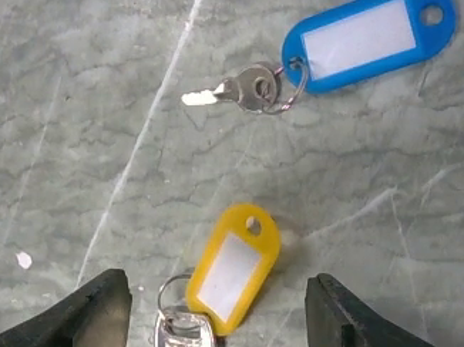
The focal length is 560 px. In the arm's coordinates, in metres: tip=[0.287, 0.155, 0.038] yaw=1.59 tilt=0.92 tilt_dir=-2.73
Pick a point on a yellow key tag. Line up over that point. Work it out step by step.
Yellow key tag: pixel (235, 265)
Where the gripper would land: (258, 268)
Gap right in the picture ~ -0.008 m
Gap up in the picture ~ 0.000 m
Picture right, in the arm's axes = (cos(yaw), sin(yaw)) = (cos(1.59), sin(1.59)) = (-0.019, 1.000)
Picture up, in the arm's axes = (-sin(yaw), cos(yaw)) = (-1.000, -0.019)
Move = gap right * picture right + gap up * picture up = -0.008 * (-0.019, 1.000) + 0.000 * (-1.000, -0.019) = (0.000, -0.008) m
New position = tip + move = (0.287, 0.155) + (0.000, -0.008) = (0.287, 0.147) m
Distance to move = sqrt(0.000**2 + (-0.008)**2) = 0.008 m
Lined up already (within 0.02 m)? 0.008 < 0.02, so yes
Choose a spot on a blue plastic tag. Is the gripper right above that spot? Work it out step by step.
Blue plastic tag: pixel (390, 30)
Where the gripper would land: (258, 268)
Gap right in the picture ~ 0.036 m
Gap up in the picture ~ 0.067 m
Picture right, in the arm's axes = (cos(yaw), sin(yaw)) = (cos(1.59), sin(1.59)) = (-0.019, 1.000)
Picture up, in the arm's axes = (-sin(yaw), cos(yaw)) = (-1.000, -0.019)
Move = gap right * picture right + gap up * picture up = 0.036 * (-0.019, 1.000) + 0.067 * (-1.000, -0.019) = (-0.068, 0.035) m
New position = tip + move = (0.287, 0.155) + (-0.068, 0.035) = (0.219, 0.190) m
Distance to move = sqrt((-0.068)**2 + 0.035**2) = 0.076 m
Lined up (within 0.02 m)? 0.076 >= 0.02, so no
